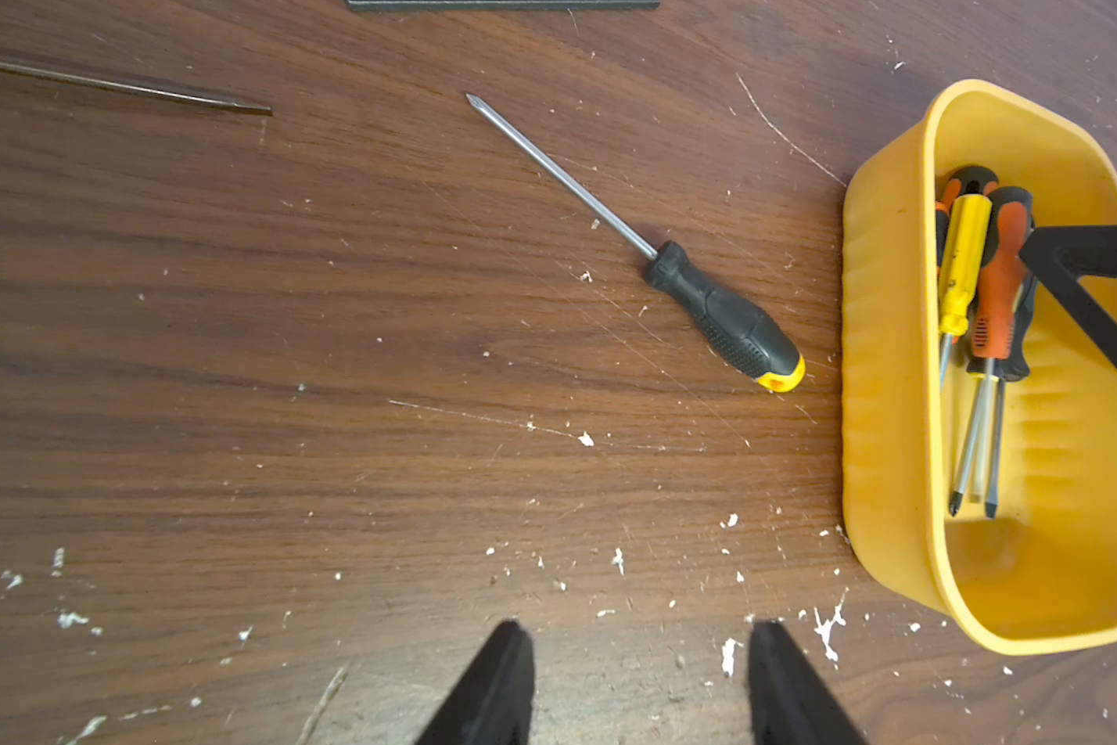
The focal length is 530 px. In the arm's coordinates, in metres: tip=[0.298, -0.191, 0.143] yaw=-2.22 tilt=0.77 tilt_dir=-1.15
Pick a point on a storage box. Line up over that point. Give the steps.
Storage box: pixel (889, 393)
Where the gripper would land: (499, 525)
Offset right in the image ≈ 0.163 m
Offset up in the image ≈ 0.051 m
Image right, in the arm's axes = (cos(yaw), sin(yaw)) = (cos(-2.22), sin(-2.22)) = (-0.605, -0.797)
Image up, in the arm's axes = (-sin(yaw), cos(yaw)) = (0.797, -0.605)
Move = offset right * image right + offset up * image up = 0.163 * (-0.605, -0.797) + 0.051 * (0.797, -0.605) = (-0.058, -0.161) m
Target = tip + move = (0.298, -0.191) + (-0.058, -0.161) = (0.240, -0.352) m
Length of the move = sqrt((-0.058)^2 + (-0.161)^2) = 0.171 m
Lined up before moving (within 0.02 m)? 0.171 >= 0.02, so no
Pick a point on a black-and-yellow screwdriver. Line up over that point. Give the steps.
Black-and-yellow screwdriver: pixel (723, 318)
Where the gripper would land: (499, 525)
Offset right in the image ≈ 0.091 m
Offset up in the image ≈ 0.080 m
Image right, in the arm's axes = (cos(yaw), sin(yaw)) = (cos(-2.22), sin(-2.22)) = (-0.605, -0.797)
Image up, in the arm's axes = (-sin(yaw), cos(yaw)) = (0.797, -0.605)
Move = offset right * image right + offset up * image up = 0.091 * (-0.605, -0.797) + 0.080 * (0.797, -0.605) = (0.009, -0.121) m
Target = tip + move = (0.298, -0.191) + (0.009, -0.121) = (0.307, -0.312) m
Length of the move = sqrt(0.009^2 + (-0.121)^2) = 0.121 m
Lined up before moving (within 0.02 m)? 0.121 >= 0.02, so no
